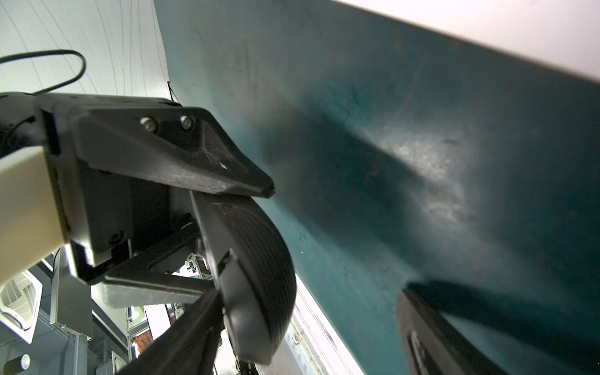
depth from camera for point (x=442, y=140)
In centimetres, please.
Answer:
It's 6.9 cm away.
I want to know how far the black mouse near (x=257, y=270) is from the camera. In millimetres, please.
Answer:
About 75 mm.
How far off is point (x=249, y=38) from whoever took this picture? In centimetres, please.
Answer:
It's roughly 15.1 cm from the lens.
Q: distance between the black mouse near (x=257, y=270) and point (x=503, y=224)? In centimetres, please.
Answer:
Estimated: 7.9 cm.
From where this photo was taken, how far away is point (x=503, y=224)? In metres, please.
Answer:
Somewhere near 0.062 m.
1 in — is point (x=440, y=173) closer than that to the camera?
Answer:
no
